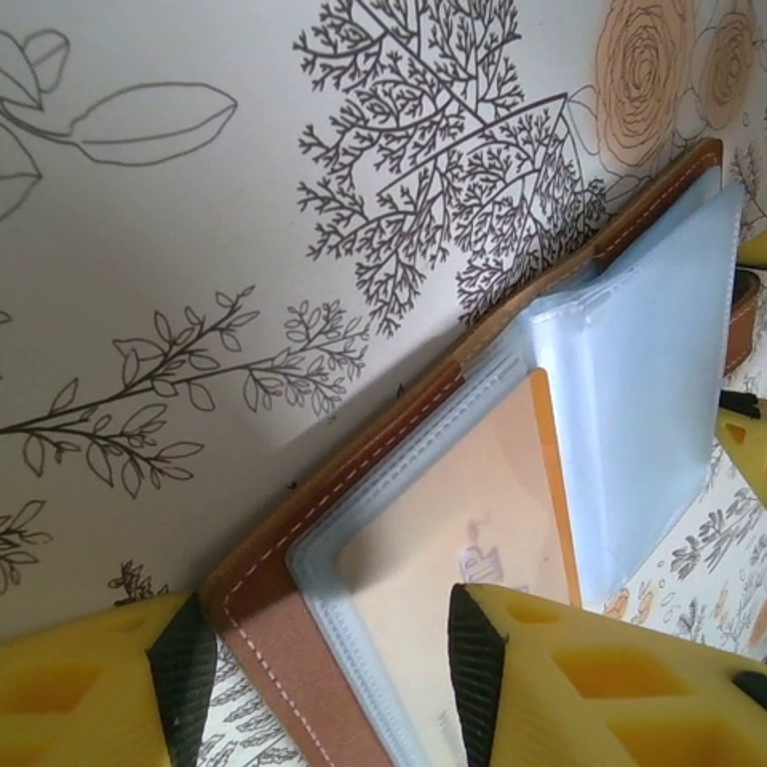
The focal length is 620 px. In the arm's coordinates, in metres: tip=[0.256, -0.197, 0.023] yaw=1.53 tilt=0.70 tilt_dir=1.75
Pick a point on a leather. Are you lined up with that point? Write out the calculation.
Leather: at (253, 603)
Spot straight below the gripper: (306, 594)
Gap right in the picture ≈ -0.009 m
Gap up in the picture ≈ 0.002 m
Picture right, in the arm's axes = (cos(yaw), sin(yaw)) = (cos(1.53), sin(1.53)) = (0.041, 0.999)
Picture up, in the arm's axes = (-sin(yaw), cos(yaw)) = (-0.999, 0.041)
Move = gap right * picture right + gap up * picture up = -0.009 * (0.041, 0.999) + 0.002 * (-0.999, 0.041) = (-0.002, -0.009) m
New position = tip + move = (0.256, -0.197) + (-0.002, -0.009) = (0.254, -0.206) m
Distance to move = sqrt((-0.002)^2 + (-0.009)^2) = 0.009 m
Lined up (within 0.02 m)? 0.009 < 0.02, so yes
